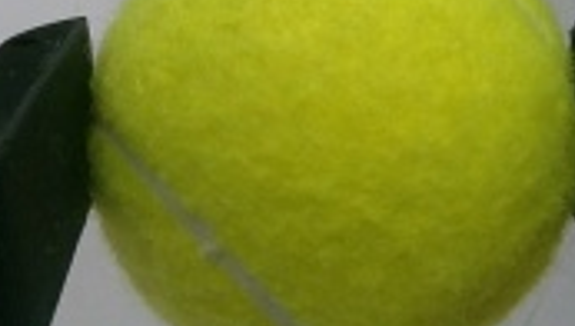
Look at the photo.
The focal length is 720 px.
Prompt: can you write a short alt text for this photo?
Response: a close-up of a fuzzy tennis ball between the fingers of a gripper.

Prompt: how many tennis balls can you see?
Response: there's just one tennis ball.

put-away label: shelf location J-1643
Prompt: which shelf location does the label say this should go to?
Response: it should go to shelf location J-1643.

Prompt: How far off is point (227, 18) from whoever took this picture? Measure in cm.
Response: 6.8 cm

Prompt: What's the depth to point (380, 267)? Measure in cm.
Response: 7.0 cm

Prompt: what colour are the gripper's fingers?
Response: they're a very dark green, almost black.

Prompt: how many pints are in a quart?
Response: two pints

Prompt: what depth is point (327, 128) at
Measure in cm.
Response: 6.5 cm

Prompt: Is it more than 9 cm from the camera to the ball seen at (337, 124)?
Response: No

